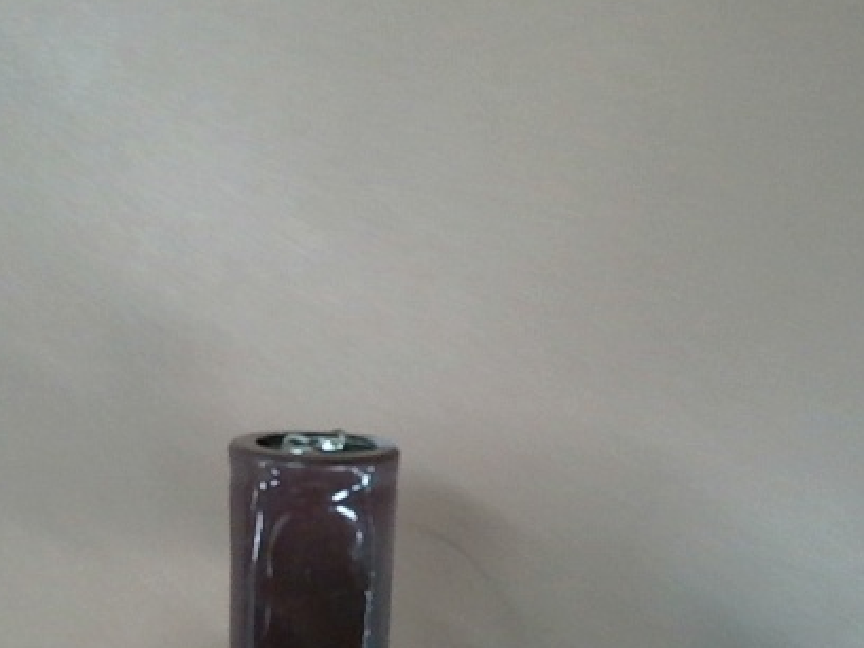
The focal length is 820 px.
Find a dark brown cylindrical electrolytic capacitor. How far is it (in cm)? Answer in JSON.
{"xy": [312, 494], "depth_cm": 13.4}
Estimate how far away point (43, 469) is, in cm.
23.4
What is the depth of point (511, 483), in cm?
22.9
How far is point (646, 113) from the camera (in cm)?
22.0
